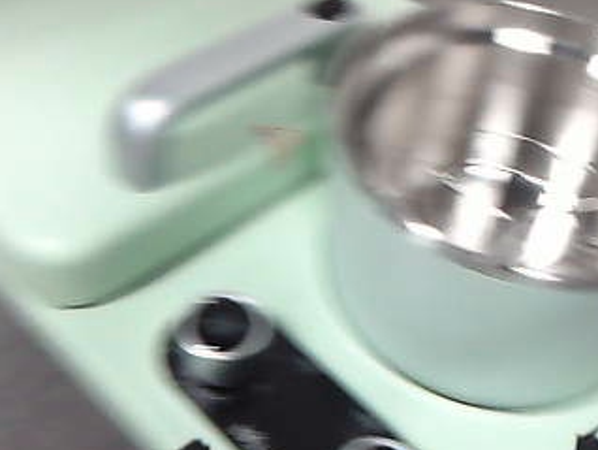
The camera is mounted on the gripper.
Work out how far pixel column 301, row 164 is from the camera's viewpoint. 39.9 cm
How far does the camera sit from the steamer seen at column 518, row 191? 38.2 cm
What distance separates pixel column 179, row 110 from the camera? 34.4 cm
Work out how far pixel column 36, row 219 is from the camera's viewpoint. 34.6 cm
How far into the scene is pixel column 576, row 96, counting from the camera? 36.1 cm
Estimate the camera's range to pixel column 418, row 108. 36.6 cm
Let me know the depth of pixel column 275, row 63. 36.7 cm
